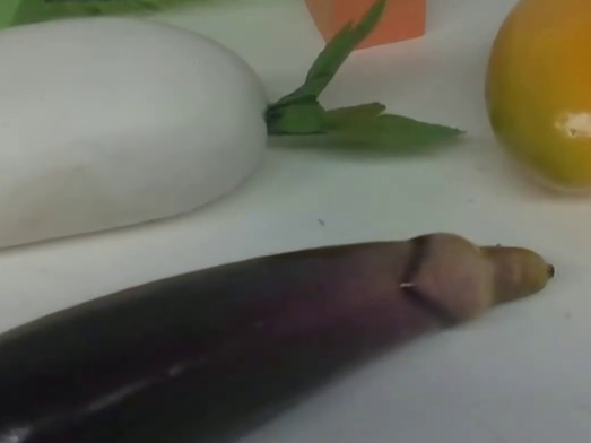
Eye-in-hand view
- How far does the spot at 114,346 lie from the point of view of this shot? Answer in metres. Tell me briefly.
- The spot at 114,346 is at a depth of 0.215 metres.
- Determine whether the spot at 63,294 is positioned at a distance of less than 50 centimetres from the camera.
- yes
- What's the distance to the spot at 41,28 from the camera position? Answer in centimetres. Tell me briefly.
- From the lens, the spot at 41,28 is about 28.7 centimetres away.
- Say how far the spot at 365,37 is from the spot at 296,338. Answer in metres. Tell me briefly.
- The 3D distance between the spot at 365,37 and the spot at 296,338 comes to 0.149 metres.
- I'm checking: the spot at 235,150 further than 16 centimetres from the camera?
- yes
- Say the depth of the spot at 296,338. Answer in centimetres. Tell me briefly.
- The distance between the lens and the spot at 296,338 is 22.9 centimetres.
